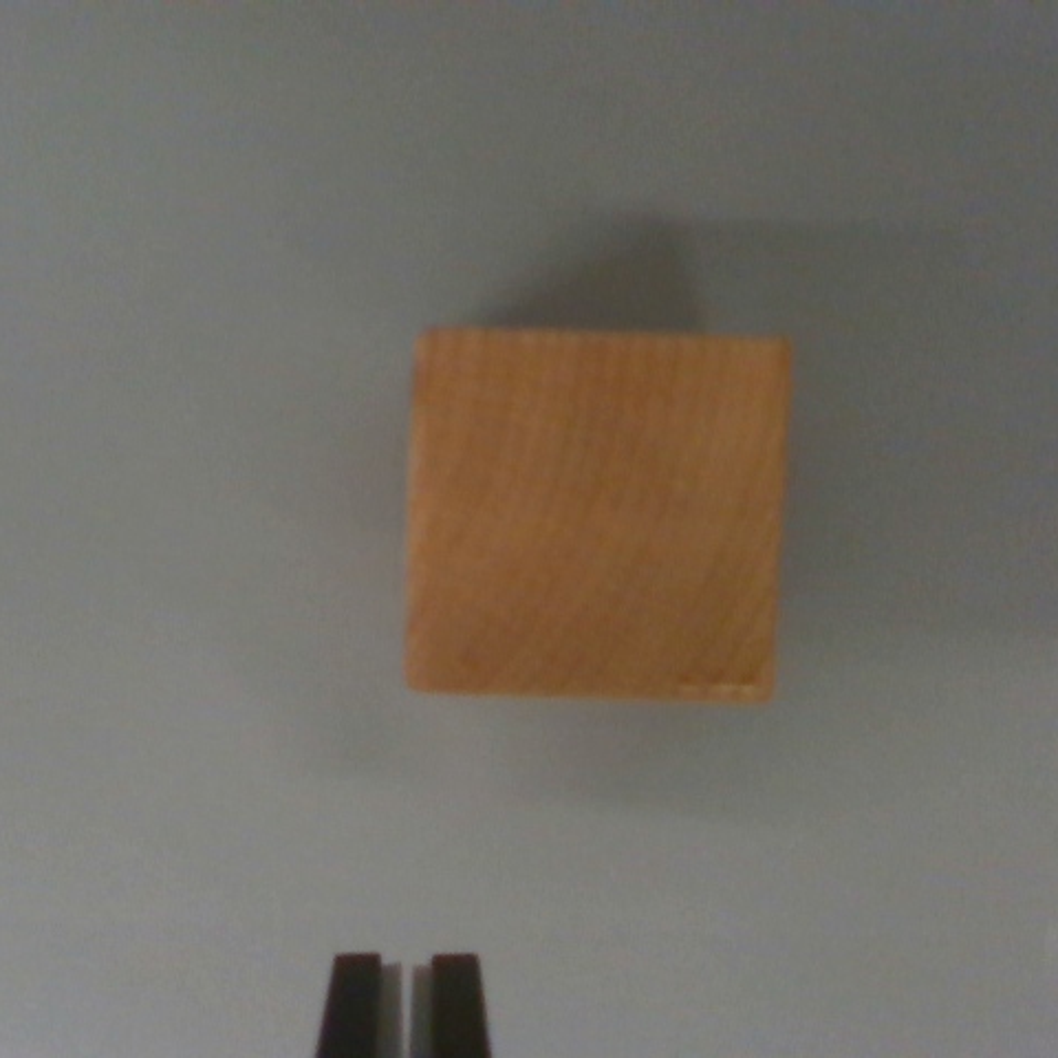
(1) Does the width of the light wooden cube at [600, 472] exceed 2 centimetres?
A: Yes B: No
Solution: A
